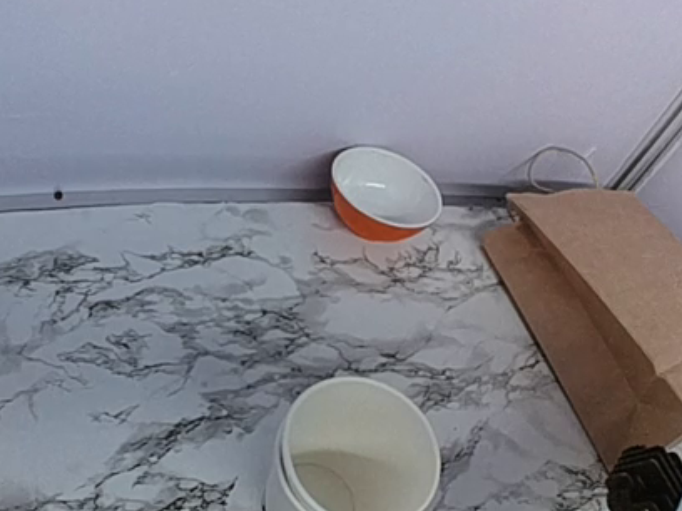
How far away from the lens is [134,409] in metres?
0.382

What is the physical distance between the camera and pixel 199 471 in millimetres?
367

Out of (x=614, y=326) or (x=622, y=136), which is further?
(x=622, y=136)

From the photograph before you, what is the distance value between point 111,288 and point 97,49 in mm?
199

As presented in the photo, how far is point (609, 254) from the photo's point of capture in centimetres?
54.2

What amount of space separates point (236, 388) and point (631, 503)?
0.307 m

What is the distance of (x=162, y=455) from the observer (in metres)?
0.367

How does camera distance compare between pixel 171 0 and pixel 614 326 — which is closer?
pixel 171 0

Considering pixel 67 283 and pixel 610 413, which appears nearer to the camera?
pixel 67 283

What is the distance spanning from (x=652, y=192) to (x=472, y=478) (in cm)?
56.9

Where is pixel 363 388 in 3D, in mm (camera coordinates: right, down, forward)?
(13, 75, 313)

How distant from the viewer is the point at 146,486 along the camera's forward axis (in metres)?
0.347

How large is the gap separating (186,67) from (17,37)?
0.148 meters

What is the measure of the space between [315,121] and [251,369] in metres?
0.257

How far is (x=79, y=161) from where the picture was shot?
495 millimetres

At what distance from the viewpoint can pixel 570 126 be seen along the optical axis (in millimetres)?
673

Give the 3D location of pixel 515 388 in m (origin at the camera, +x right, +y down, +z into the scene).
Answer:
(0.168, 0.125, 0.513)

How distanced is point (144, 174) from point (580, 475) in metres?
0.512

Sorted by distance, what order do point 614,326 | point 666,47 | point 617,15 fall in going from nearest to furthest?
point 614,326 < point 617,15 < point 666,47

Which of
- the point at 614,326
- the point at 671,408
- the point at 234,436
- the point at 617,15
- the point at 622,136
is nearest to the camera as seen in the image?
the point at 234,436

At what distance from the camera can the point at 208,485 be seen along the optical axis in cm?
36.3

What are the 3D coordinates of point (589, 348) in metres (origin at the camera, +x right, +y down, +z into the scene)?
(0.249, 0.089, 0.523)

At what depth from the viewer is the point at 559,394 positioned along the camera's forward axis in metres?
0.527
